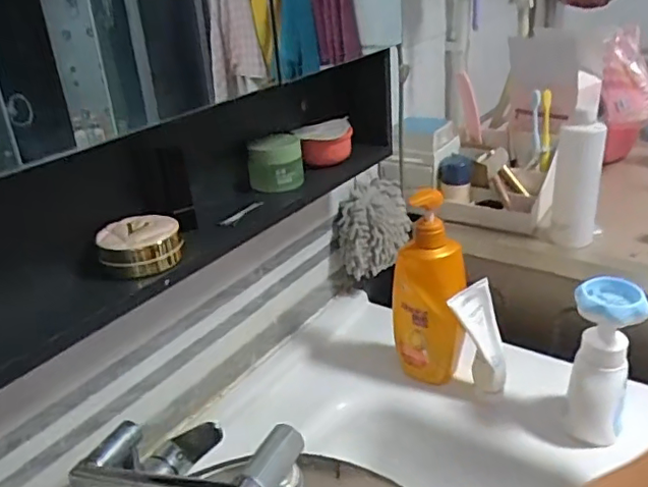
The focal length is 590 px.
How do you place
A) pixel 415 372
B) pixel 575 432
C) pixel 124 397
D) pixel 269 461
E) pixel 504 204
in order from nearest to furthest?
pixel 269 461 < pixel 124 397 < pixel 575 432 < pixel 415 372 < pixel 504 204

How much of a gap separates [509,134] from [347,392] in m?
0.493

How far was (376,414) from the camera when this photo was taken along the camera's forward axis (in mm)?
773

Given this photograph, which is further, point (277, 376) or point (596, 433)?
point (277, 376)

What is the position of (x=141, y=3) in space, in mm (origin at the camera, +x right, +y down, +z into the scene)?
(-671, -883, 2187)

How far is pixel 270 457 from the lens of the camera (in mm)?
433

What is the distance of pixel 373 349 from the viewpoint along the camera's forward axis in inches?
34.84

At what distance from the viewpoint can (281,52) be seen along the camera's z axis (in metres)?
2.114

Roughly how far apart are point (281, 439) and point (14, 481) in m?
0.271

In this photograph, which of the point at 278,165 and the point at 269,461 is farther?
the point at 278,165

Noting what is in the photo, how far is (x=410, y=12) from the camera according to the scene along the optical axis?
911mm

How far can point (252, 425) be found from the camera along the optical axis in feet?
2.404

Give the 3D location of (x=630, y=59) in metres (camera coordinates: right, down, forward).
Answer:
(0.511, -0.307, 0.990)

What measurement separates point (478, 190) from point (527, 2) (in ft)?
1.127

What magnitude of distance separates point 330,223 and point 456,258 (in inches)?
9.01

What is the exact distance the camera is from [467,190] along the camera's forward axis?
3.043ft

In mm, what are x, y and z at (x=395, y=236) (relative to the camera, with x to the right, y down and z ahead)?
(111, -10, 927)

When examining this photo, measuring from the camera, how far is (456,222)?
932 millimetres

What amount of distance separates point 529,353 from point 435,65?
1.841 ft

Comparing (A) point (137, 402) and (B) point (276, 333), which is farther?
(B) point (276, 333)

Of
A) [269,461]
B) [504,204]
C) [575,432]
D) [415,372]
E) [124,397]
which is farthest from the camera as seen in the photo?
[504,204]

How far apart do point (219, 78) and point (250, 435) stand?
5.744 ft

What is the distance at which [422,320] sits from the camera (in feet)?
2.454
